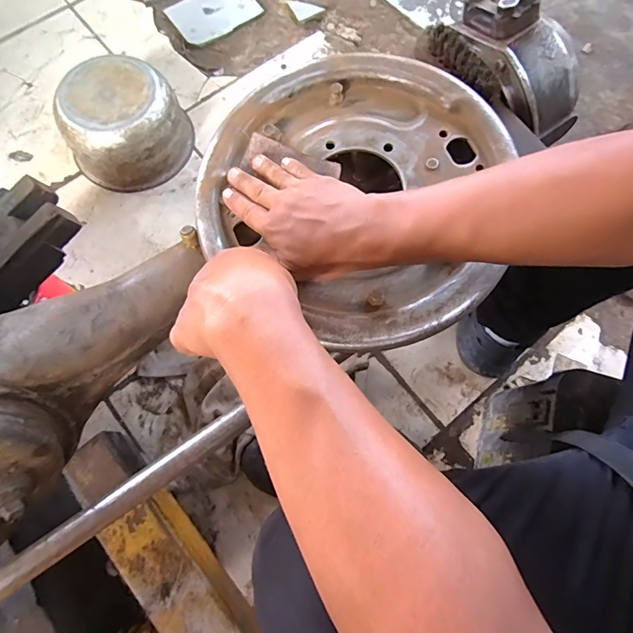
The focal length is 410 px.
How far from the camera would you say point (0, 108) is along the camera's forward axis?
33.02 inches

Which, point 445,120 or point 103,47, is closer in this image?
point 445,120

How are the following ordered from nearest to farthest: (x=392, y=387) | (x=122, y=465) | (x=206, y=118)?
(x=122, y=465) → (x=392, y=387) → (x=206, y=118)

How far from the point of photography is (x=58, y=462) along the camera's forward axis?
15.70 inches

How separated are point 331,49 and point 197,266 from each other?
2.488 feet

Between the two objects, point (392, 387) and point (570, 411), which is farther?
point (392, 387)

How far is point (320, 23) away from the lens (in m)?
0.94

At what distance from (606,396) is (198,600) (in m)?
0.53

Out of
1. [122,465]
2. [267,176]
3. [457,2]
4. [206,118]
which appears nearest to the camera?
[267,176]

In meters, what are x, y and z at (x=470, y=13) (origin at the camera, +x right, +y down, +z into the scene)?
(0.162, -0.318, 0.434)

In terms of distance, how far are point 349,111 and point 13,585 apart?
49.9 centimetres

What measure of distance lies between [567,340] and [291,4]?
0.92 metres

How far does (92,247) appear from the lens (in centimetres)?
76.3

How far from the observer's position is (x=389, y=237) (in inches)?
11.77

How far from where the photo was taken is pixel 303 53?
2.968 feet

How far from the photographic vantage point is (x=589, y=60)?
902 millimetres

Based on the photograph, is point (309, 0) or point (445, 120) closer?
point (445, 120)

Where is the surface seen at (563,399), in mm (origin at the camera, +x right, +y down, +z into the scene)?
(292, 98, 488)

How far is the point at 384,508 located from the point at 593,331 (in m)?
0.73

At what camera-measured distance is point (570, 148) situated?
25.9 cm

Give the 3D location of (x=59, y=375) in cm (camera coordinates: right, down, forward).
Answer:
(-22.8, 5.3, 36.7)

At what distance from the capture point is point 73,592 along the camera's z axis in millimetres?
506

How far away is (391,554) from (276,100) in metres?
0.41
